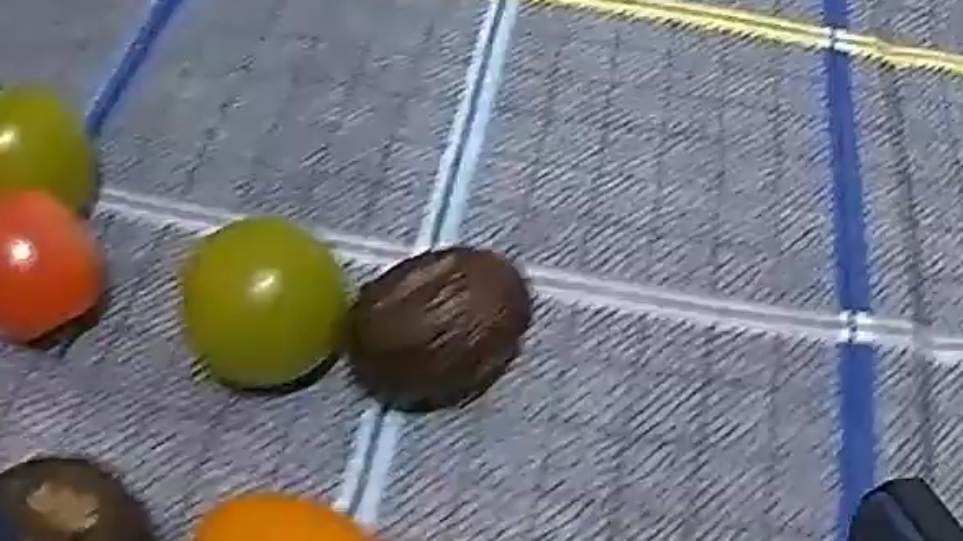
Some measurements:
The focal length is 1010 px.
Would nudging the green fruit @ (261, 287) rightward in the camera's view give it more room from the dark brown wrinkly fruit @ (435, 331)? no
If the box drawn around the green fruit @ (261, 287) is expanded until it covers the dark brown wrinkly fruit @ (435, 331) too, which vertical edge of the box stays where it was, the right or left one? left
